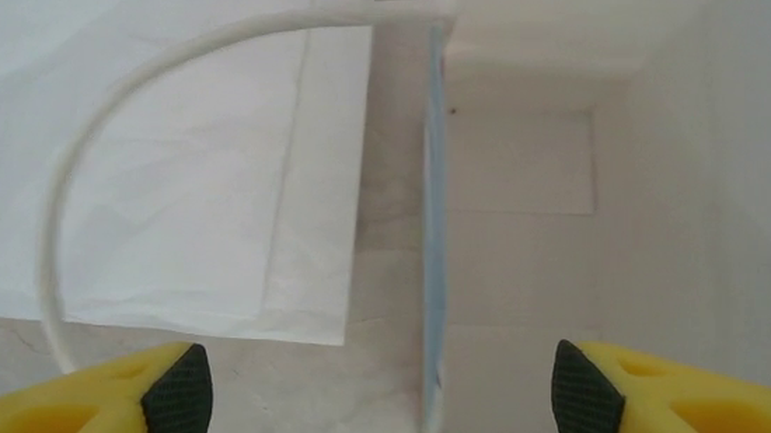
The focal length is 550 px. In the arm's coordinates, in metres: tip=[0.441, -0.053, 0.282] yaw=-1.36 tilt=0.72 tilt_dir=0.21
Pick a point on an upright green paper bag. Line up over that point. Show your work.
Upright green paper bag: pixel (610, 105)
Spot straight below the gripper: (378, 326)
Gap right in the image ≈ 0.142 m
Gap up in the image ≈ 0.129 m
Image right, in the arm's axes = (cos(yaw), sin(yaw)) = (cos(-1.36), sin(-1.36)) = (0.209, -0.978)
Image up, in the arm's axes = (-sin(yaw), cos(yaw)) = (0.978, 0.209)
Move = gap right × image right + gap up × image up = 0.142 × (0.209, -0.978) + 0.129 × (0.978, 0.209) = (0.156, -0.112) m
Goal = tip + move = (0.441, -0.053) + (0.156, -0.112) = (0.597, -0.165) m
Length of the move = √(0.156² + (-0.112)²) = 0.192 m
Lined up before the move (within 0.02 m)? 0.192 ≥ 0.02, so no
